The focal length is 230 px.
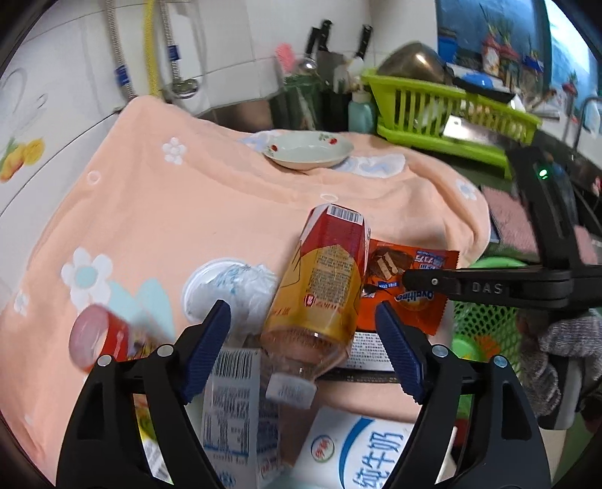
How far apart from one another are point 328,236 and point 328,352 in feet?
0.31

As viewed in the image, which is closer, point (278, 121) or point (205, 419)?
point (205, 419)

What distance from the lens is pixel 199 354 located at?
7.4cm

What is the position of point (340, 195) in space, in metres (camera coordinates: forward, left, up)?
(0.350, -0.058, 0.073)

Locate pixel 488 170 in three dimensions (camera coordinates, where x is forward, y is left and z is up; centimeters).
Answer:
(39.9, -44.2, 17.3)

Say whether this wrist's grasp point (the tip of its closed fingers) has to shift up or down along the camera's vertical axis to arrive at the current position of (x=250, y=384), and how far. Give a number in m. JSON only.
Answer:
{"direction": "down", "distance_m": 0.055}

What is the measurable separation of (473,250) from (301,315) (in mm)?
288

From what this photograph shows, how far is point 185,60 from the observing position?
0.37m

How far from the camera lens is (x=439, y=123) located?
355 mm

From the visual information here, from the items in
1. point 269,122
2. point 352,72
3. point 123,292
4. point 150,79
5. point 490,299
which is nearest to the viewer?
point 490,299

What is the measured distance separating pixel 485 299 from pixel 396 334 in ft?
0.21

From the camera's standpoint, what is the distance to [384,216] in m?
0.30

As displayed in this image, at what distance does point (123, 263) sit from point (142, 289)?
0.06 meters

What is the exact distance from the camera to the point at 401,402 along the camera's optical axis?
0.15 m

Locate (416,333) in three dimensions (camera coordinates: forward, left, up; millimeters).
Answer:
(83, -47, -38)

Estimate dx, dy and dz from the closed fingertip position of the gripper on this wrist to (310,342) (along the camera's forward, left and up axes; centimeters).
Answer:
(0.3, -0.5, -2.6)

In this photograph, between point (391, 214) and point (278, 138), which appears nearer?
point (391, 214)

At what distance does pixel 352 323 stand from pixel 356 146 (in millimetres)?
419

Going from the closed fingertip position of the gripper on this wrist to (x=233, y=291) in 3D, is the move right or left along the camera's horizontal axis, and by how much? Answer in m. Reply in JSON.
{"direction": "left", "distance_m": 0.056}

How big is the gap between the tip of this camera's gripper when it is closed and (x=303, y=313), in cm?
1.3

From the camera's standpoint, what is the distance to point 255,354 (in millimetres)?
140

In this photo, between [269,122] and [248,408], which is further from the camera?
[269,122]

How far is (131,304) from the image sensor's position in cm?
24.9

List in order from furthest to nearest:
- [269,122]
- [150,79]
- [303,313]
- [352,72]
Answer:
1. [269,122]
2. [352,72]
3. [150,79]
4. [303,313]

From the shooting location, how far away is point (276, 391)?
118mm

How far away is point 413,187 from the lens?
1.034 ft

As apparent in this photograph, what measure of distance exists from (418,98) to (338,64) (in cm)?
34.6
